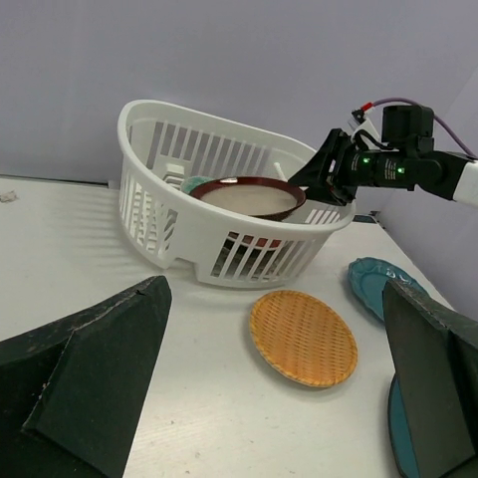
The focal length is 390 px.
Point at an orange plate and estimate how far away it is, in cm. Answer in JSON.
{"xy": [305, 338], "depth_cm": 60.5}
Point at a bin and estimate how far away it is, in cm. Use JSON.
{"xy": [177, 199], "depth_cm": 49.8}
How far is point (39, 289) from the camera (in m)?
0.49
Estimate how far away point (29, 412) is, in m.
0.07
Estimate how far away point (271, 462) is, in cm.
44.2
